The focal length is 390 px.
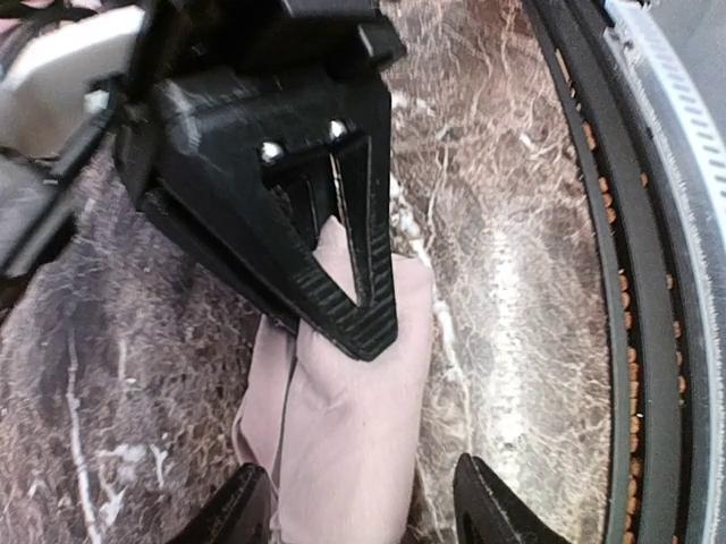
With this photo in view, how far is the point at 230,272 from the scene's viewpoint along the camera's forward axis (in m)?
0.107

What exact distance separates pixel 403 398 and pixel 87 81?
11.6 centimetres

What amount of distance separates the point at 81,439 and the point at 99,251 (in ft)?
0.304

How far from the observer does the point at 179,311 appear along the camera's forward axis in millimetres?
153

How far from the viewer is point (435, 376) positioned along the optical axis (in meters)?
0.137

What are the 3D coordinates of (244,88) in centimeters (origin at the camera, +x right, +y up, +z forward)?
(-2.4, 4.1, 7.7)

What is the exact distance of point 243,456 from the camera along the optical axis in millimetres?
130

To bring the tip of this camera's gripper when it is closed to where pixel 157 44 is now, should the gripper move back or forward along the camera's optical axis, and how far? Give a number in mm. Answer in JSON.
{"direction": "back", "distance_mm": 26}

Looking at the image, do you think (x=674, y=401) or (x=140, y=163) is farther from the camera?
(x=674, y=401)

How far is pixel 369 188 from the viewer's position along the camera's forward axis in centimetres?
10.5

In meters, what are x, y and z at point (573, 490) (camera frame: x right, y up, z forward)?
(0.084, -0.082, 0.116)

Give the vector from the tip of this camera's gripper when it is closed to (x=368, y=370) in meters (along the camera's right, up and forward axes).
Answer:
(0.002, 0.027, 0.013)

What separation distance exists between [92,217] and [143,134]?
12.9 cm

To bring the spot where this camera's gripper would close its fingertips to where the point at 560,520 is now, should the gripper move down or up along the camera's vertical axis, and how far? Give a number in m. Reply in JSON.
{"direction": "down", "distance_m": 0.039}

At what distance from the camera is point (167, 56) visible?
0.067 metres

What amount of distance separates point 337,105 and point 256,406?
99mm

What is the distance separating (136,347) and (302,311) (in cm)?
9.7

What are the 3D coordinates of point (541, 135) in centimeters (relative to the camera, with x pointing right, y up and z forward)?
(9.5, 7.0, 17.2)

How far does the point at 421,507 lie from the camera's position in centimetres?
12.0

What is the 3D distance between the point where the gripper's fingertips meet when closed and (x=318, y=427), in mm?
19

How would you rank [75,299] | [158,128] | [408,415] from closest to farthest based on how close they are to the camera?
[158,128] < [408,415] < [75,299]

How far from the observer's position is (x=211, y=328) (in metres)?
0.150

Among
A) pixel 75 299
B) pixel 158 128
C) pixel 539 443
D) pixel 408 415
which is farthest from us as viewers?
pixel 75 299

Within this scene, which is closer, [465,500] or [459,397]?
[465,500]

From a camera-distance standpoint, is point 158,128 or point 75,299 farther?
point 75,299

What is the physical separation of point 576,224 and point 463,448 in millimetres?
107

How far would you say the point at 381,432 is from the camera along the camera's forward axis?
0.317 ft
